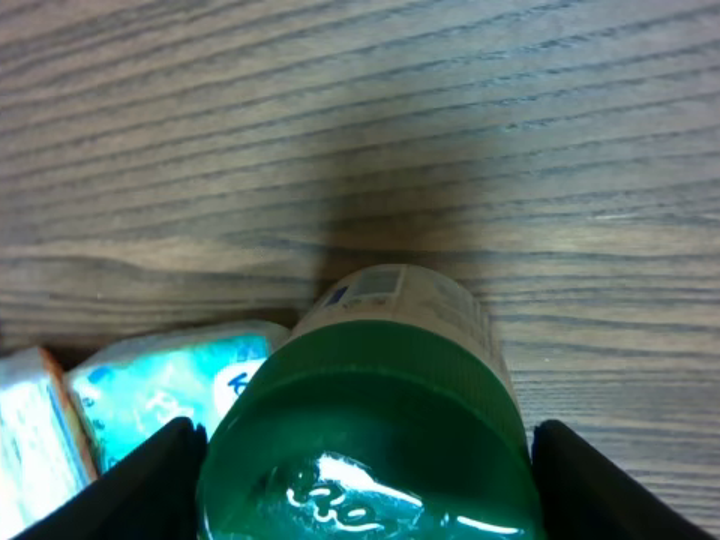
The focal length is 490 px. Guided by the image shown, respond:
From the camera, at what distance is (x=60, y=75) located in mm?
167

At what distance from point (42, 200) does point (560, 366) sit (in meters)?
0.192

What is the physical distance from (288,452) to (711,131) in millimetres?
149

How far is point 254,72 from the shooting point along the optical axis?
0.157 metres

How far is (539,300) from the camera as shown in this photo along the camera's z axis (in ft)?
0.522

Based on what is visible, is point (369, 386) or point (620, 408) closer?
point (369, 386)

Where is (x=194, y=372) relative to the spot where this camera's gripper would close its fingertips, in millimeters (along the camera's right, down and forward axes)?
(-56, -2, 59)

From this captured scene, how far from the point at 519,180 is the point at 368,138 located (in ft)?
0.164

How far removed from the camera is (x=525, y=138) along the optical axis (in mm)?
148

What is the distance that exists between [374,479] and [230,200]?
115 millimetres

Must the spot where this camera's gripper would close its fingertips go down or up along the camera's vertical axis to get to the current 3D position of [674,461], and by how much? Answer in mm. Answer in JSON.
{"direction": "down", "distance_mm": 32}

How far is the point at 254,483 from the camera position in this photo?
3.30 inches

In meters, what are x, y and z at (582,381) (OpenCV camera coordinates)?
(0.076, 0.038, 0.163)

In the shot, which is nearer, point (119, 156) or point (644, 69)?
point (644, 69)

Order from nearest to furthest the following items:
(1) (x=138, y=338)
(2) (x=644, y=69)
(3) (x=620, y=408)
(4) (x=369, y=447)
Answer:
(4) (x=369, y=447), (2) (x=644, y=69), (3) (x=620, y=408), (1) (x=138, y=338)

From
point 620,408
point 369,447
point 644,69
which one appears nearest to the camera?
point 369,447

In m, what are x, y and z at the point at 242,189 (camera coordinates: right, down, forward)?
(-0.040, -0.027, 0.166)

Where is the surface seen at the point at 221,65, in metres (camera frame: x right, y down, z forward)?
(-0.045, -0.066, 0.158)

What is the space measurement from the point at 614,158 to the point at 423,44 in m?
0.068

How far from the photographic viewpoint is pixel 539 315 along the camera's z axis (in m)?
0.160

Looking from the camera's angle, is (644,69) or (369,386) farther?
(644,69)

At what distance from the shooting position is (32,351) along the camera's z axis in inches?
6.96

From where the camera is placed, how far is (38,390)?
0.151 m

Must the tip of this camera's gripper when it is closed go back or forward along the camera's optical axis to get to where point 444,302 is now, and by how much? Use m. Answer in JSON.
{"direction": "forward", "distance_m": 0.042}

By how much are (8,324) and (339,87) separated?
157 millimetres

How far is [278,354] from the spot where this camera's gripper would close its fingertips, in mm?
28

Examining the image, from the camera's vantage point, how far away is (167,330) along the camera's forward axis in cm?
18.3
